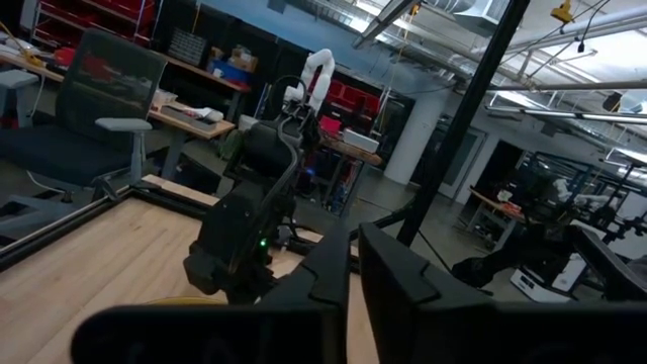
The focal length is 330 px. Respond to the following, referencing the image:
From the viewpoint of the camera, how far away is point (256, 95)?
4559mm

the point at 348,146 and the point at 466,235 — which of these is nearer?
the point at 348,146

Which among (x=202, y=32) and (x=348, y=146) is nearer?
(x=348, y=146)

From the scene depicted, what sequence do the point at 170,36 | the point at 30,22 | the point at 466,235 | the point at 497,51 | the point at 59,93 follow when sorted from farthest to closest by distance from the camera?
the point at 466,235 > the point at 170,36 > the point at 30,22 > the point at 59,93 > the point at 497,51

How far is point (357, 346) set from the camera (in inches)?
25.61

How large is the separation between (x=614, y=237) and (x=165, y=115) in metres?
4.460

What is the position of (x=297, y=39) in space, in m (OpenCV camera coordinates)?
(-0.416, -2.153, 4.840)

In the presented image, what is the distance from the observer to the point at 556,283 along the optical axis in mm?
3522

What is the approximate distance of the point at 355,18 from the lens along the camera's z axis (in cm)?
473.4

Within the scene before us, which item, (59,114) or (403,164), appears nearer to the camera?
(59,114)

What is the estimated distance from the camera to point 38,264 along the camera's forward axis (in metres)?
0.524

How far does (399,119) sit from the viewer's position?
5391 mm

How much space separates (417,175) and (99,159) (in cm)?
467.2

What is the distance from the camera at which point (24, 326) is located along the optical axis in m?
0.423

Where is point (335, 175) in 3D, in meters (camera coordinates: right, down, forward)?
(0.102, -0.105, 3.582)

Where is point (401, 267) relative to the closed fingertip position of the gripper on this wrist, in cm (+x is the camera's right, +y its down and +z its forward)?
(0.7, 0.0, -3.6)

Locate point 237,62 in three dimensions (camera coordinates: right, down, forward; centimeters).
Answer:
(-119.8, -165.9, 440.4)

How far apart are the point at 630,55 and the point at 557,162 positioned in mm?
2033

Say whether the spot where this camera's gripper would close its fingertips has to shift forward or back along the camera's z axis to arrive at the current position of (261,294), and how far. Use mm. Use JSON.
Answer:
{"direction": "forward", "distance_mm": 314}

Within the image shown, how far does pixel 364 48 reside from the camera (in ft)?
16.417

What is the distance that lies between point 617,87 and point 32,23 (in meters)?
6.389

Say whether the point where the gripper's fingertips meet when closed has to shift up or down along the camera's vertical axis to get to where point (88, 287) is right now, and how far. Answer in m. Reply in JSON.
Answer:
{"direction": "down", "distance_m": 0.146}

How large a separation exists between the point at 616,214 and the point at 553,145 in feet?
6.479

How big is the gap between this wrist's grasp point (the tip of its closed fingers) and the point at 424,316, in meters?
0.053

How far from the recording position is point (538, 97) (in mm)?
4907

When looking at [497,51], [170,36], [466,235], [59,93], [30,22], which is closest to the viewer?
[497,51]

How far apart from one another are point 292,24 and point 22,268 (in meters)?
4.930
